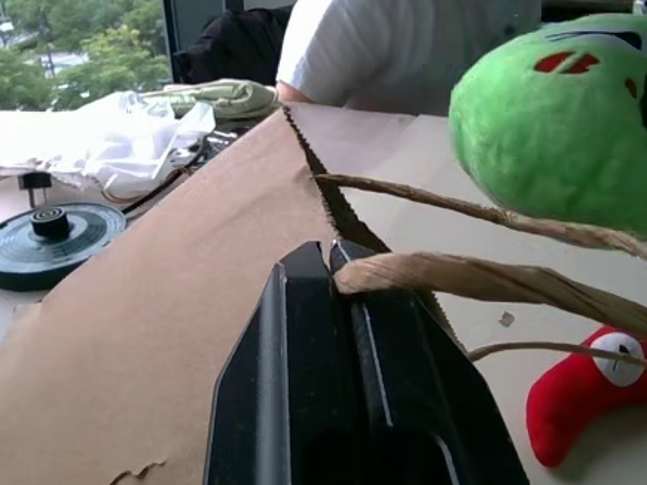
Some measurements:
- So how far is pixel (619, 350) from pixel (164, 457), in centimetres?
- 25.0 cm
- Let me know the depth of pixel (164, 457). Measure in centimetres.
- 10.5 cm
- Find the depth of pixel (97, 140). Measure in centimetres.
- 55.4 cm
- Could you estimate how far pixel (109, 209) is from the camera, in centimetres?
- 48.7 cm
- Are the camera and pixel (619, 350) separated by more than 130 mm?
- Yes
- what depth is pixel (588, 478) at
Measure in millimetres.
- 269 mm
